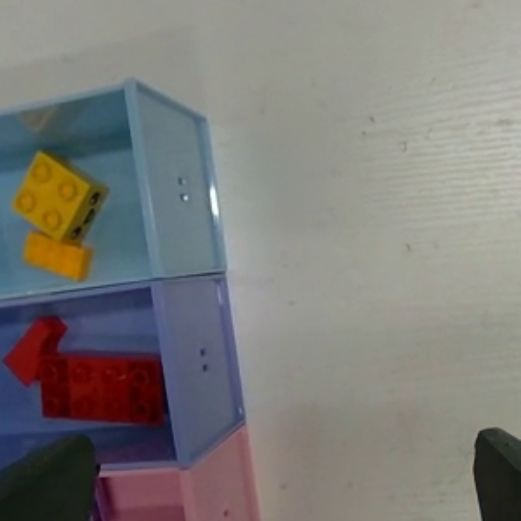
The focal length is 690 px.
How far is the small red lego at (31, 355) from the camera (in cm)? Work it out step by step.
Real span ~ 3.5 cm
Edges: (15, 374), (61, 321)
Apparent span = sqrt((61 - 15)**2 + (374 - 321)**2) = 70 px
Depth = focal length * real span / apparent span = 690 * 3.5 / 70 = 34.5 cm
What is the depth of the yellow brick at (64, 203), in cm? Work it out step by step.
Real span ~ 3.5 cm
Edges: (25, 181), (93, 219)
Apparent span = sqrt((93 - 25)**2 + (219 - 181)**2) = 78 px
Depth = focal length * real span / apparent span = 690 * 3.5 / 78 = 31.0 cm
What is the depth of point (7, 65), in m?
0.34
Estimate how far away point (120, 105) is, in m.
0.28
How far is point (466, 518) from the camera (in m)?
0.32
